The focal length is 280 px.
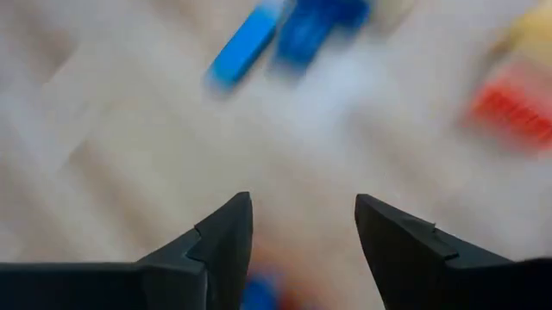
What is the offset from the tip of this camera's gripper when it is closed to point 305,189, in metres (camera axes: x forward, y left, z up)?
(0.141, -0.012, -0.012)

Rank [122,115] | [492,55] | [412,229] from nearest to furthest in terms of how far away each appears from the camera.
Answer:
1. [412,229]
2. [492,55]
3. [122,115]

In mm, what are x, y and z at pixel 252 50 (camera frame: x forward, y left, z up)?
(243, 24, 92)

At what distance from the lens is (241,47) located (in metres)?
0.245

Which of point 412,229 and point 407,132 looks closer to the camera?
point 412,229

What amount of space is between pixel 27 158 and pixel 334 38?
33.0 cm

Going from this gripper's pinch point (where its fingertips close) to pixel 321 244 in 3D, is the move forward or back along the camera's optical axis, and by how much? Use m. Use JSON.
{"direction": "forward", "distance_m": 0.138}

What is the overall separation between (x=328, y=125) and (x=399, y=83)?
0.231ft

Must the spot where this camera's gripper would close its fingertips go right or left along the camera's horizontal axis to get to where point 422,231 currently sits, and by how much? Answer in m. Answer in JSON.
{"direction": "right", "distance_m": 0.026}

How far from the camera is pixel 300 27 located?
23.4 cm

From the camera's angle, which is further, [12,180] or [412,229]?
[12,180]

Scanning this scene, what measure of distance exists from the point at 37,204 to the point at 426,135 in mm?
382

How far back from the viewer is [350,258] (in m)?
0.244

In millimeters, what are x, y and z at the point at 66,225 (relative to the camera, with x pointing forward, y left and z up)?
(280, 215, -70)

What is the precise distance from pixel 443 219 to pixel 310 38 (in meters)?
0.189

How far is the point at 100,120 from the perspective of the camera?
277 millimetres

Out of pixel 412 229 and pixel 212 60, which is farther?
pixel 212 60

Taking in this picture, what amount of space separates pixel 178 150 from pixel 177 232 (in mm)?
78

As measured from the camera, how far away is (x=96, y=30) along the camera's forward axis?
0.280m

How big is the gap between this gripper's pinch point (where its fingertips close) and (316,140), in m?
0.146

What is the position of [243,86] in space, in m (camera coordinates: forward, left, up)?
(0.259, 0.034, 0.064)

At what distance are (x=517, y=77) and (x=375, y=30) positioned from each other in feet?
0.374

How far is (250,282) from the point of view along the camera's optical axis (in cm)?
23.0

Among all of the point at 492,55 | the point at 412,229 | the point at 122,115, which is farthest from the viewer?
the point at 122,115

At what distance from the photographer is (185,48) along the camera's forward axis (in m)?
0.267

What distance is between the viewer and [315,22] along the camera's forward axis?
9.14 inches

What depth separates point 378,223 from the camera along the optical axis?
0.276 ft
